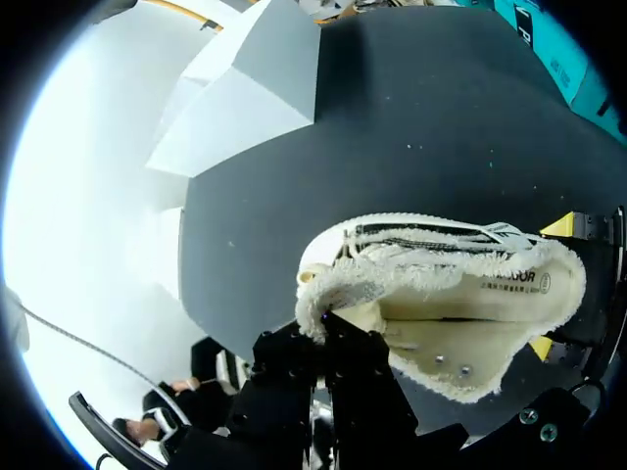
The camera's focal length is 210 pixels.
The distance between the lens and the surface at [202, 224] is 392 millimetres.
As far as I can tell, the surface at [313, 66] is 236 millimetres from the camera.
The surface at [185, 229] lies at roughly 447 millimetres from the camera.
